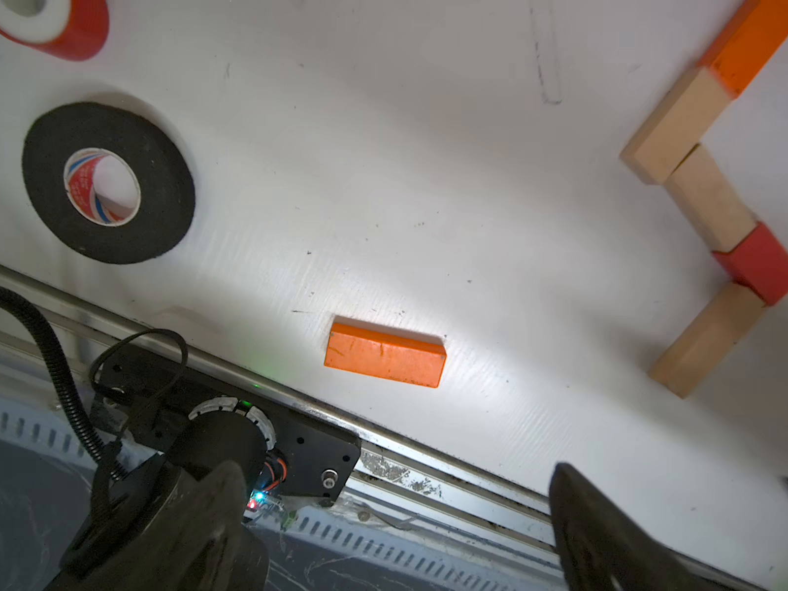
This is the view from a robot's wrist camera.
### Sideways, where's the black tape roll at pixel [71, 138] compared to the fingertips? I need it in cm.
Maybe 18.3 cm to the left.

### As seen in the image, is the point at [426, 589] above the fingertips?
No.

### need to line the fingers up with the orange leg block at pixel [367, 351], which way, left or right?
Left, no doubt.

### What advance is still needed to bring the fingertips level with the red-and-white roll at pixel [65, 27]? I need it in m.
Roughly 0.144 m.

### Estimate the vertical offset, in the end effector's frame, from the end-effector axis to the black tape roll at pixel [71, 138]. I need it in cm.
In the gripper frame, the vertical correction needed to align with the black tape roll at pixel [71, 138] is 7.8 cm up.

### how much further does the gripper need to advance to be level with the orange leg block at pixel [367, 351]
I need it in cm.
Roughly 13.4 cm.

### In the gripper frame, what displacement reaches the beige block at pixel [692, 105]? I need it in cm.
Measured from the fingertips in the gripper's own frame, the beige block at pixel [692, 105] lies 18.3 cm to the right, 9.4 cm up and 16.8 cm forward.

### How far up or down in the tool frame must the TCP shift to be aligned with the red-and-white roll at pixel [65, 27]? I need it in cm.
The gripper should go 12.6 cm up.

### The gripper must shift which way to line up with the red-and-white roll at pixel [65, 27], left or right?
Confirmed: left.

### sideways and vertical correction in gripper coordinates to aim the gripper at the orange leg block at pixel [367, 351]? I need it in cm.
The gripper should go 2.1 cm to the left and 5.5 cm down.

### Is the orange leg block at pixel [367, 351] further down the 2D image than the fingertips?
No.

